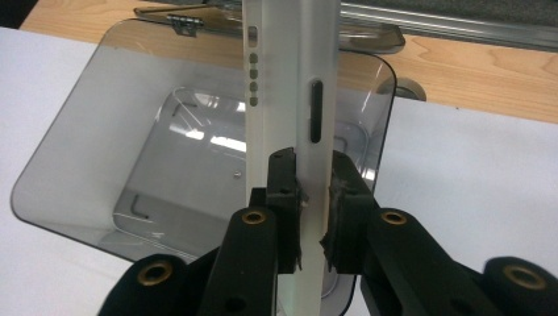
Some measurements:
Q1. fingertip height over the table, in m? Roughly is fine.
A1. 0.15

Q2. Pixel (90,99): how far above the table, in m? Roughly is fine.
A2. 0.08

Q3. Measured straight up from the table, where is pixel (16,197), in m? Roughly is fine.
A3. 0.10

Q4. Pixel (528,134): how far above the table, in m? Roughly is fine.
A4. 0.00

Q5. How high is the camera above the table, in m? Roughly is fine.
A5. 0.26

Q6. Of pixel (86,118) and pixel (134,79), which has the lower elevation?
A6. pixel (134,79)

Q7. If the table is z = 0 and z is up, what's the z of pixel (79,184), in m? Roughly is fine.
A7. 0.06

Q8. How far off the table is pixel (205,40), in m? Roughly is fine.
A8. 0.08

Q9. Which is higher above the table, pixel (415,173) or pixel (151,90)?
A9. pixel (151,90)

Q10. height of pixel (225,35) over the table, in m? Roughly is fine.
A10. 0.09

